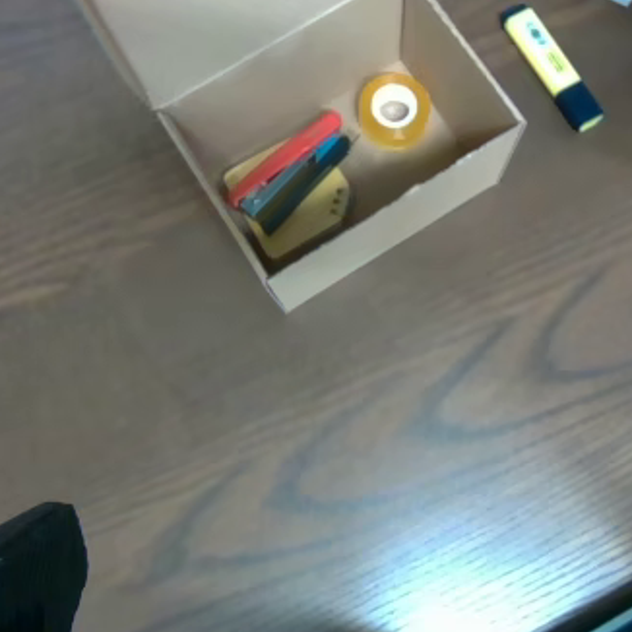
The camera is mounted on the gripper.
If a tracker's offset is estimated x minus true x (rightward positive), and it put the estimate on the yellow tape roll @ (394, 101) when the truth was the lid, is the offset positive or negative?
a. negative
b. positive

b. positive

If I tell a helper to swap the yellow tape roll with the lid, in which direction would they carry the lid across the image, right or left?
a. left
b. right

b. right

